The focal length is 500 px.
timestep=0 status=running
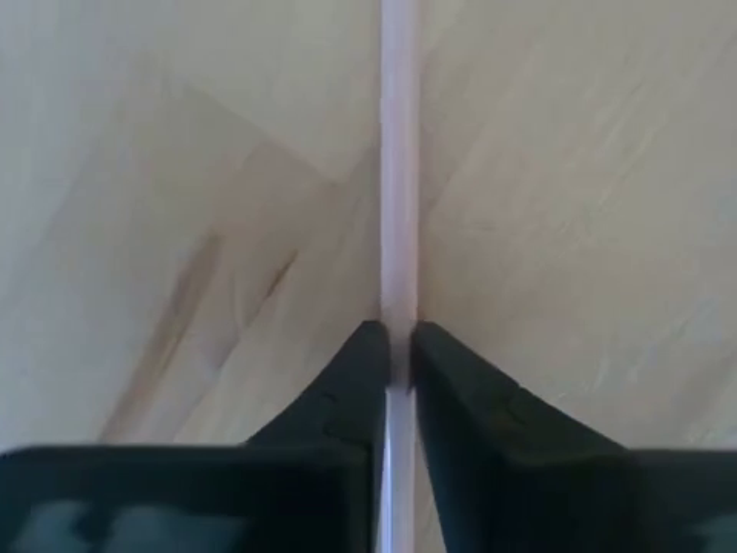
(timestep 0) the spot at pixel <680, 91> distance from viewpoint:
96 millimetres
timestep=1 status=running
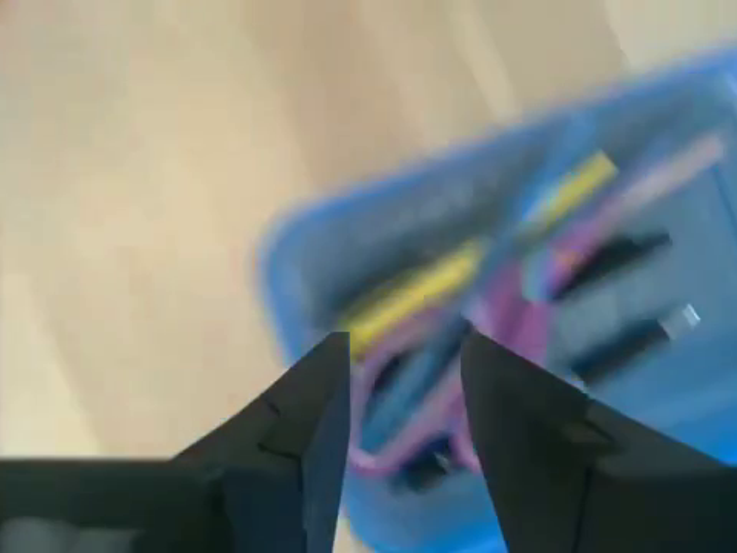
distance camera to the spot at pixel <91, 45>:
207 millimetres
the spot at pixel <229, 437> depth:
61 millimetres
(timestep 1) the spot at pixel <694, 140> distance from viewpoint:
207 millimetres
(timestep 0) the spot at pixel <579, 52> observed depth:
94 millimetres
